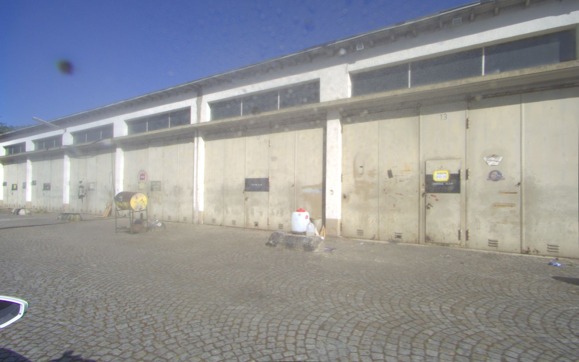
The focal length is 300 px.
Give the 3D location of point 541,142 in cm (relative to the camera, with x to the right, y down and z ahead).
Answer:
(558, -94, 655)

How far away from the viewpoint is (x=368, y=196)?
28.0 ft

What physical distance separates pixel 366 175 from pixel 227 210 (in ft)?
18.2

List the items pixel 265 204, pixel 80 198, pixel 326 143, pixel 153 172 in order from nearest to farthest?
1. pixel 326 143
2. pixel 265 204
3. pixel 153 172
4. pixel 80 198

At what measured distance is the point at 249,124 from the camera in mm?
10854

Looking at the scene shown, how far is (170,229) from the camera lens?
1066 cm

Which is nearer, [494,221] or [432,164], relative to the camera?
[494,221]

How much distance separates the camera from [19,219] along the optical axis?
45.3 feet

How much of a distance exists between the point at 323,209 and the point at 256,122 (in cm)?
389

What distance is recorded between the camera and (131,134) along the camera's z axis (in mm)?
15618

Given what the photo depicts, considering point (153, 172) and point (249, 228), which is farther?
point (153, 172)

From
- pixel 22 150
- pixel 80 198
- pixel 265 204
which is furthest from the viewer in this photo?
pixel 22 150

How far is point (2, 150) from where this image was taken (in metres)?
24.9

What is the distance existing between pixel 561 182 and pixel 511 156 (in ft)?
3.45

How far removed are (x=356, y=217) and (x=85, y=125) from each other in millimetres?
16990

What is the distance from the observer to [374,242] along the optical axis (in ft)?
27.4

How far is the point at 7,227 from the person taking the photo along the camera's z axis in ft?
36.5

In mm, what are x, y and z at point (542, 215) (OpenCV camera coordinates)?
(5561, 617, 6522)

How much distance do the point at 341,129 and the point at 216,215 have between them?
5928mm

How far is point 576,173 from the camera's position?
6.25 meters

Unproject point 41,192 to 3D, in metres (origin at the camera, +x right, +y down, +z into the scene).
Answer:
(-17.50, 0.38, 20.82)

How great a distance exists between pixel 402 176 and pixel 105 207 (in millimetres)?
15504

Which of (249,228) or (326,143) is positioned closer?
(326,143)
